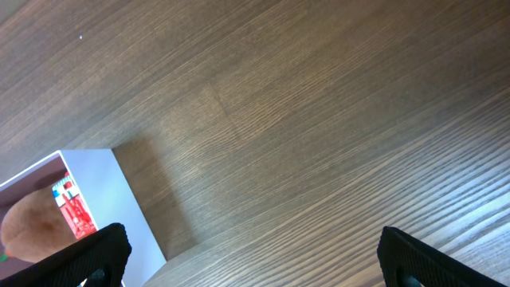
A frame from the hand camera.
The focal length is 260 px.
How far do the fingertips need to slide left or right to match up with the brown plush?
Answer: 27.1 centimetres to the left
